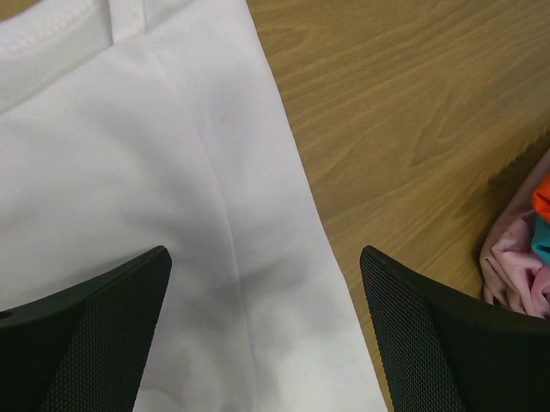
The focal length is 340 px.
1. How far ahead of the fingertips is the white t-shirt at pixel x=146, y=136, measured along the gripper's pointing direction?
Looks like 0.044 m.
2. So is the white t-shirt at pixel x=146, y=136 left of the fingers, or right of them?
Left, as far as I can tell.
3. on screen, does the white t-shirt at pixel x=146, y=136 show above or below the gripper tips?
In the image, the white t-shirt at pixel x=146, y=136 is above the gripper tips.
